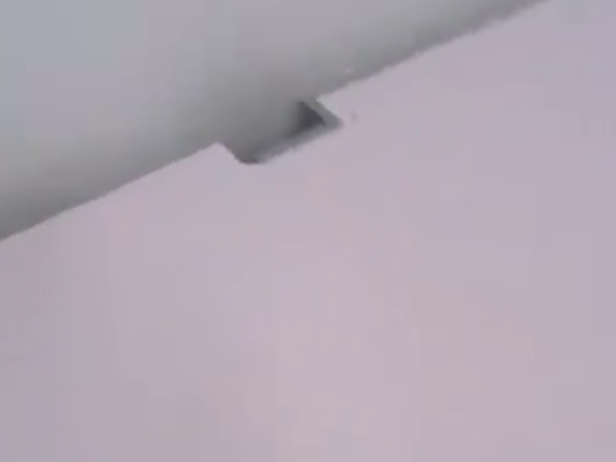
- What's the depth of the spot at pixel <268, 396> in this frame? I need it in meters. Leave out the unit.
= 0.302
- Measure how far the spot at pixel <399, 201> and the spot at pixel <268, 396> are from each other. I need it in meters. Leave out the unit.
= 0.136
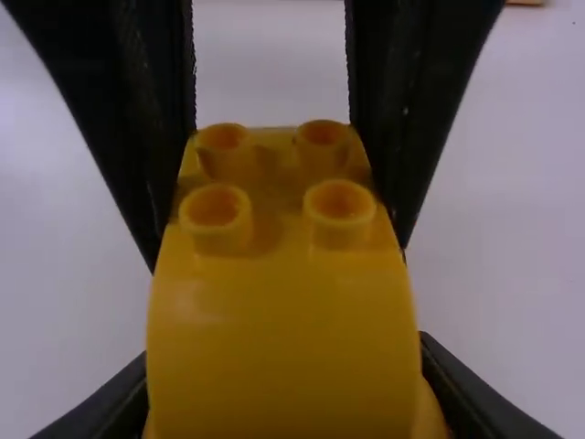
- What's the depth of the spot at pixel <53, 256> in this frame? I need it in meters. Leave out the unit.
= 0.123
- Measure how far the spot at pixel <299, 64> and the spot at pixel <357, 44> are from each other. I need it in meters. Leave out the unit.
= 0.170
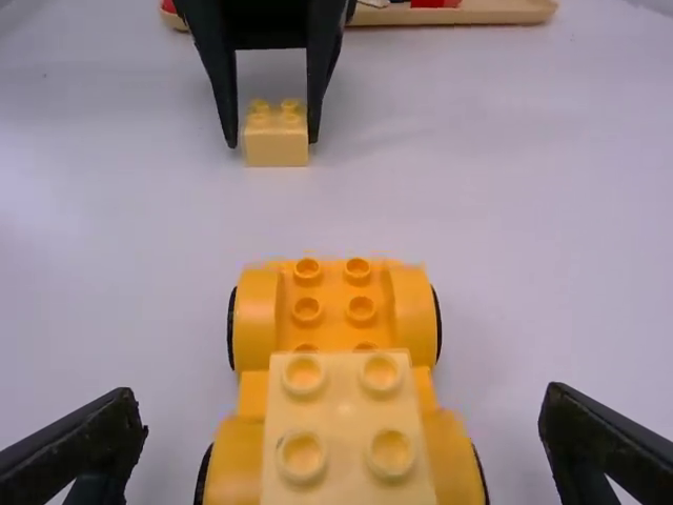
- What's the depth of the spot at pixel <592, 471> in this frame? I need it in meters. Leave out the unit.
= 0.081
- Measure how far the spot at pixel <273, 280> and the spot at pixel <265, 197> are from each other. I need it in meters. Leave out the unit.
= 0.089
